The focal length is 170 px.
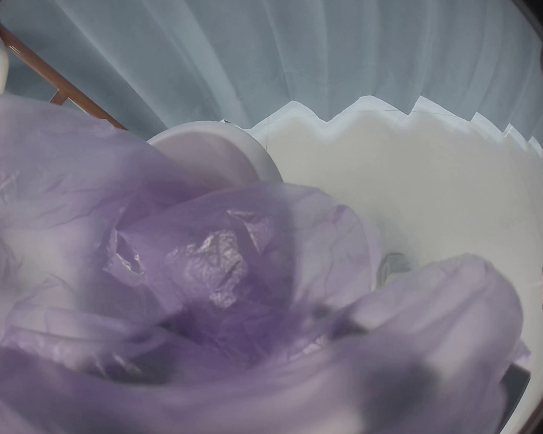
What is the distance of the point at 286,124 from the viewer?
426 millimetres

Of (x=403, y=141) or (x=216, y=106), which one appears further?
(x=216, y=106)

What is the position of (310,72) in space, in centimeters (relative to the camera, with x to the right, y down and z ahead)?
(8.5, -29.0, 27.9)

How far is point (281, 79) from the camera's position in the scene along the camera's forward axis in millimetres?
347

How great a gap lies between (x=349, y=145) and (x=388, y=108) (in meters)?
0.171

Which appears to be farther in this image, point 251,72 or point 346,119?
point 346,119

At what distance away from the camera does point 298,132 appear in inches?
15.95

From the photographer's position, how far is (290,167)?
37.6 centimetres

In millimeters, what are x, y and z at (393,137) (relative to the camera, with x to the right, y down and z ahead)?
(287, -184, 331)

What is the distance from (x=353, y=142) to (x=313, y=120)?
0.122 meters

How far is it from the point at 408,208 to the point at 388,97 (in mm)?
283

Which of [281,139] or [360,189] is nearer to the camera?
[360,189]

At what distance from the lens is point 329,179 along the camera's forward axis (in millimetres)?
341

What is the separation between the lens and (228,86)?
0.293 metres

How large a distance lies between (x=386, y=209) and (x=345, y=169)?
0.378 ft

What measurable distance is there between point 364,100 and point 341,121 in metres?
0.106

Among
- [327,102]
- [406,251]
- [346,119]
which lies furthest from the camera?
[346,119]

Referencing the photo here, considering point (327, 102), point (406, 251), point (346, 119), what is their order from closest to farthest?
1. point (406, 251)
2. point (327, 102)
3. point (346, 119)

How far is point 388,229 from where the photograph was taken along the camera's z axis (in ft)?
0.906

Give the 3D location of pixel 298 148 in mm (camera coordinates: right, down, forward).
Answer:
(65, -161, 388)

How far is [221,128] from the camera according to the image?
114 mm

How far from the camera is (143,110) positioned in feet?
1.202

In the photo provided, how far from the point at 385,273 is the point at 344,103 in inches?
14.44
